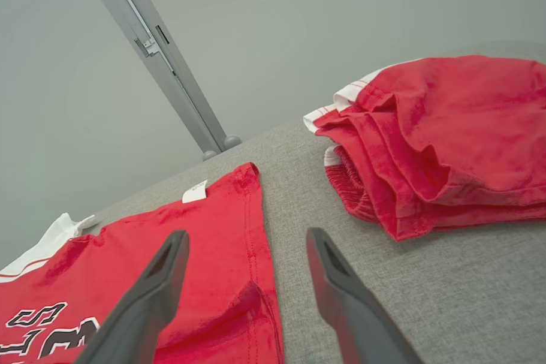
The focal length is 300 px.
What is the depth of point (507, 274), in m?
0.140
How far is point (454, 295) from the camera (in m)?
0.145
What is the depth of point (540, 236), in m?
0.145
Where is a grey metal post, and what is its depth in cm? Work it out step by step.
Location: (177, 72)
Edge pixels: (156, 81), (185, 62)
Apparent span = √((185 - 156)² + (81 - 62)²) = 35 px
True span ≈ 6.9 cm
Depth = focal length × true span / apparent span = 300 × 6.9 / 35 = 59.1 cm
